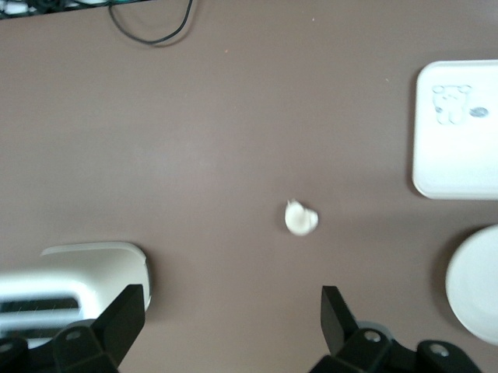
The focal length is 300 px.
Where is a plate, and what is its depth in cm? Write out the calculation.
Position in the image: (472, 268)
Edges: (471, 235), (471, 332)
Apparent size = 332 - 235 = 97 px
Actual size: about 16.2 cm
Depth = focal length * actual size / apparent size = 300 * 16.2 / 97 = 50.1 cm
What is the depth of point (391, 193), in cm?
51.3
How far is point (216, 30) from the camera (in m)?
0.52
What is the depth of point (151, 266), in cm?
56.0
